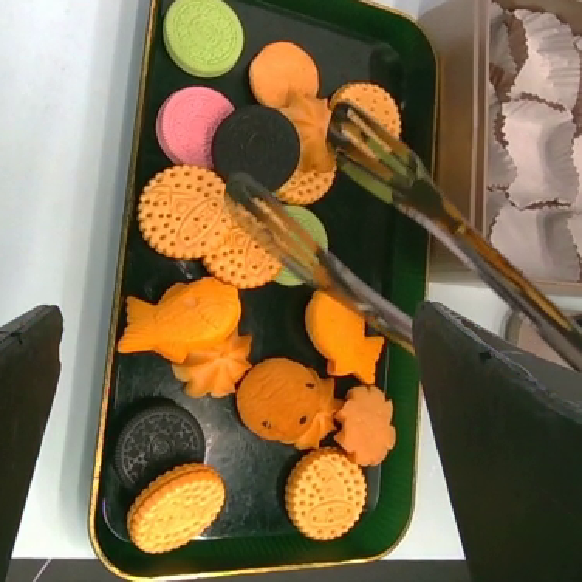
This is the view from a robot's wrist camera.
Toward which side of the photo does the dark green tray at (359, 41) have to be moved to sit in line with the gripper?
left
Tell me if the dark green tray at (359, 41) is up or down from the orange cookie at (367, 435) in this photo.
up
Which sideways direction is away from the orange cookie for the gripper, left or right?
left
